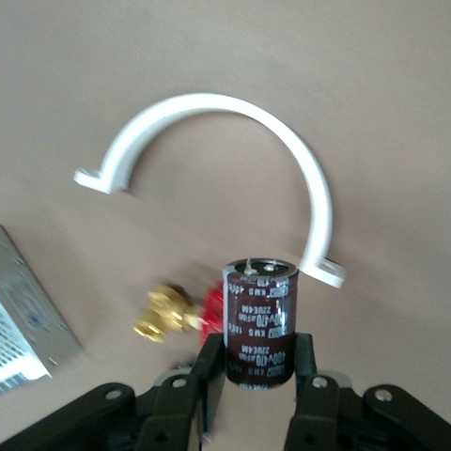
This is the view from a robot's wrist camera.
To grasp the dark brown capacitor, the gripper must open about 29 mm.
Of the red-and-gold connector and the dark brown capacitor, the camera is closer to the dark brown capacitor.
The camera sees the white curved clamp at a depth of 229 mm.
